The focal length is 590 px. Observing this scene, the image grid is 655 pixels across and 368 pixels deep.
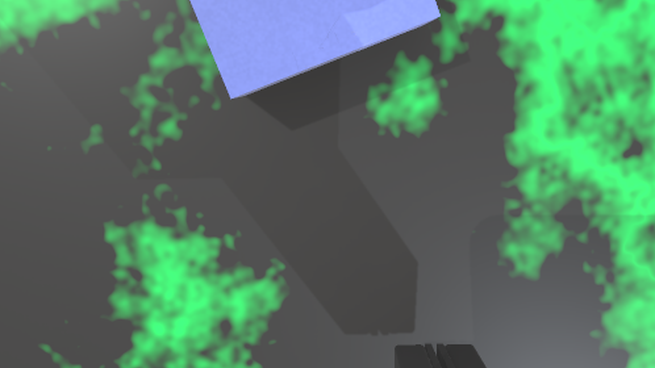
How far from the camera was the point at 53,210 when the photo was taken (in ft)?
0.396

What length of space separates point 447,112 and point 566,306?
0.050 m

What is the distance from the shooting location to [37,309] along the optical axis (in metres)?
0.124

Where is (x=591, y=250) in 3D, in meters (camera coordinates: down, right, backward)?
(0.014, 0.056, -0.124)

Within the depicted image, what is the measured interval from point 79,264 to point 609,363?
0.116m

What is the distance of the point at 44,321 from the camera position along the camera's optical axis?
125 mm

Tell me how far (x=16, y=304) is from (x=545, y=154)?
11.5 centimetres

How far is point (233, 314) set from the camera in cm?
12.5

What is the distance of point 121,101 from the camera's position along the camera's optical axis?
0.117 meters

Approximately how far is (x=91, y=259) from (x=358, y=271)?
0.056m

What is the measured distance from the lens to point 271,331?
0.126 meters

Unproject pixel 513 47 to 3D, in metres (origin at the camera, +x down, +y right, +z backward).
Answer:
(-0.027, 0.037, -0.116)

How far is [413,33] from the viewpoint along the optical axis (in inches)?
4.53

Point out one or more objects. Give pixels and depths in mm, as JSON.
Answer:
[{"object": "block", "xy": [300, 0], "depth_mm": 96}]

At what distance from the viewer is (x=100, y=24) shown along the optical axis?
114mm
